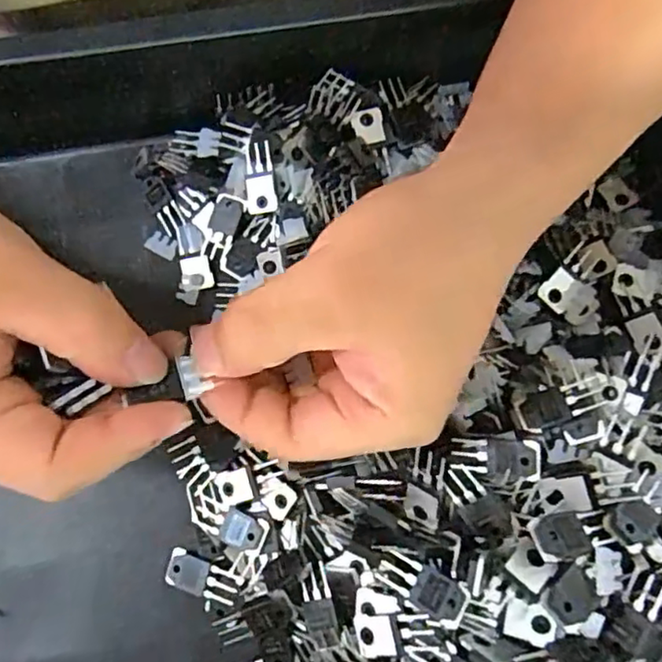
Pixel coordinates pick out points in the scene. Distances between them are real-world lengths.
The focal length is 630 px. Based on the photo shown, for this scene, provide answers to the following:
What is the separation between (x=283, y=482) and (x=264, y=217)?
13.1cm

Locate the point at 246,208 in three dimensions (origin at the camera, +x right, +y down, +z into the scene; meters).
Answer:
(-0.043, -0.062, 0.312)

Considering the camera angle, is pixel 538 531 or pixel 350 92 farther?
pixel 350 92

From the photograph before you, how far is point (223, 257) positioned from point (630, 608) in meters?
0.22

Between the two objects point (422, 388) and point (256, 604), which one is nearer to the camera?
point (422, 388)

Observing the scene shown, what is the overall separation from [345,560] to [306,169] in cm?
17.9

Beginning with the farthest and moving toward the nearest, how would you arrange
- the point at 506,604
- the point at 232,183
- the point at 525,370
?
the point at 232,183 → the point at 525,370 → the point at 506,604

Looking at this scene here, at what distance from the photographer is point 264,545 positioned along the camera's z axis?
0.922 feet

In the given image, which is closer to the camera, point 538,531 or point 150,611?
point 538,531

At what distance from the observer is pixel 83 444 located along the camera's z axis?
0.18 metres

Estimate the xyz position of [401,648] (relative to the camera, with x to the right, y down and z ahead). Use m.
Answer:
(0.026, 0.121, 0.251)

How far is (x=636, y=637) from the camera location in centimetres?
23.8

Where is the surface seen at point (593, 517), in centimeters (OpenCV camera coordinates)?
(9.9, 7.1, 25.4)

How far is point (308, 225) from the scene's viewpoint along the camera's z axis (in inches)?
11.94

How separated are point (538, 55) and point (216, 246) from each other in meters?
0.17

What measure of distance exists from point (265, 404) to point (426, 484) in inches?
3.15

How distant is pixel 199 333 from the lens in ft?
0.69

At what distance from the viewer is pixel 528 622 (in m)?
0.24

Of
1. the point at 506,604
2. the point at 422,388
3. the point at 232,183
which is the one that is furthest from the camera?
the point at 232,183

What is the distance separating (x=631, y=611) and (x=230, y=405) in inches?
6.40

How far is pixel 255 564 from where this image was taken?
28.5 centimetres

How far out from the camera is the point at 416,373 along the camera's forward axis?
196 millimetres

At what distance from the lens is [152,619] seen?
287 mm
